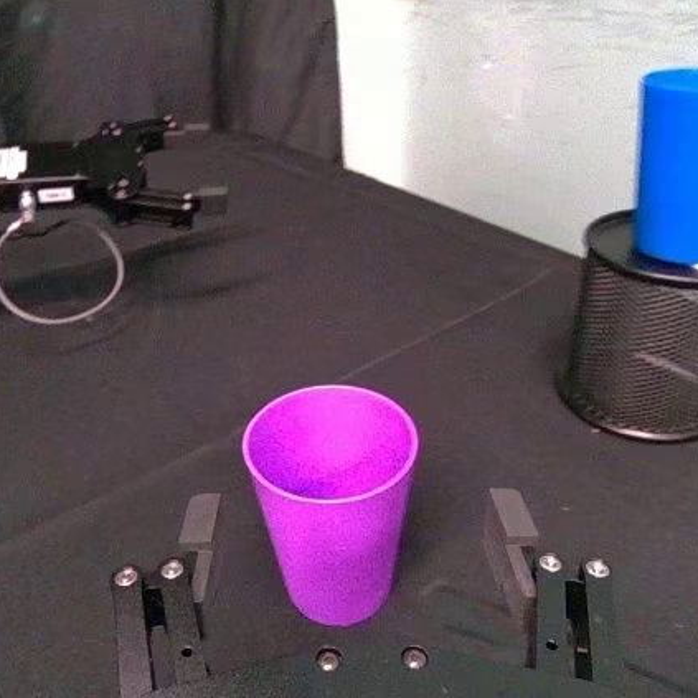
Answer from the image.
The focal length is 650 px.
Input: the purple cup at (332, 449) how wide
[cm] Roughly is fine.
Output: 5 cm or so.
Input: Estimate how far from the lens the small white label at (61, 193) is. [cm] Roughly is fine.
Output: Its depth is about 43 cm.
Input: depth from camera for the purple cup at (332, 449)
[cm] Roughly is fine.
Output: The camera is 27 cm from the purple cup at (332, 449).
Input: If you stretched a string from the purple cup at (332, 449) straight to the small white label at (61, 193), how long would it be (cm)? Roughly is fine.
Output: About 27 cm, straight-line.
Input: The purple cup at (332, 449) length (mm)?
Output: It's 95 mm long.
